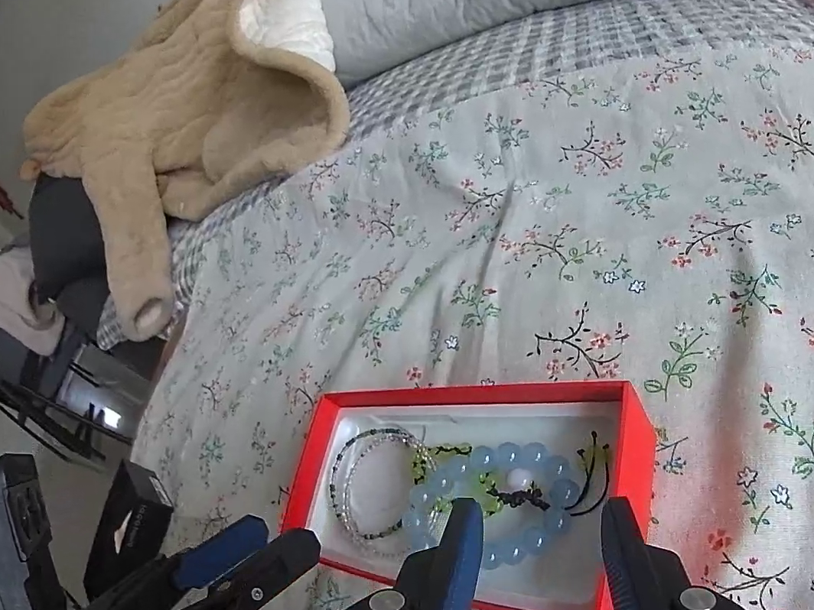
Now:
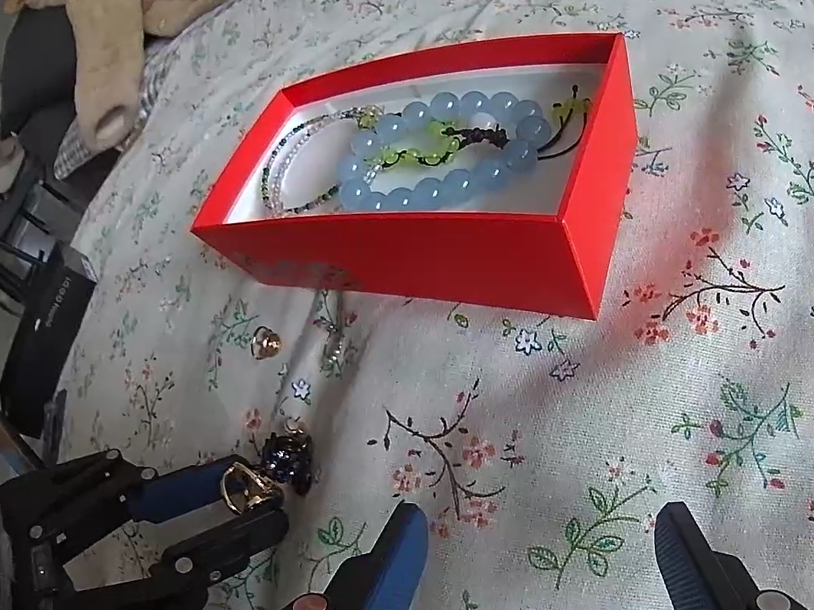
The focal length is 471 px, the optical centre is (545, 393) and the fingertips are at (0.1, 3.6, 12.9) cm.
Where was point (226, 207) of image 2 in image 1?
[304, 514]
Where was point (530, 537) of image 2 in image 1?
out of view
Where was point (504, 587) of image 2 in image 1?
out of view
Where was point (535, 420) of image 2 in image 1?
out of view
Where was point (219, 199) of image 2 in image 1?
[296, 505]
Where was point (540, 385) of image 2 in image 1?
out of view
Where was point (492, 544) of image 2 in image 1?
out of view
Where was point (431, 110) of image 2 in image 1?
[472, 463]
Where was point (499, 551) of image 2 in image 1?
out of view
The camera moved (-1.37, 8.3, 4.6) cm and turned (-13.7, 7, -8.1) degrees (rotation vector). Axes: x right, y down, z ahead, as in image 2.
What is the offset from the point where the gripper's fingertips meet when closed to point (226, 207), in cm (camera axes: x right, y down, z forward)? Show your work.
Match in image 1: (304, 514)
Lens distortion: too large to triangulate
Depth ≈ 17.4 cm
Right of the camera ≈ -15.2 cm
Down from the camera ≈ -8.9 cm
From the fingertips = (right, down, depth) - fingertips = (-15.2, -8.9, 17.4) - (0.1, 3.6, 12.9) = (-15.3, -12.5, 4.5) cm
Would the fingertips close on that exact spot? no
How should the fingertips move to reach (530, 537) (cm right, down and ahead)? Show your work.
Match in image 1: out of view, so can't triangulate
Depth ≈ 14.3 cm
Right of the camera = (x - centre x) · depth / focal length = (530 - 545) · 14.3 / 471 = -0.5 cm
Down from the camera = (y - centre y) · depth / focal length = (537 - 393) · 14.3 / 471 = 4.4 cm
From the fingertips = (right, down, depth) - fingertips = (-0.5, 4.4, 14.3) - (0.1, 3.6, 12.9) = (-0.6, 0.8, 1.4) cm
Would the fingertips close on that exact spot? maybe
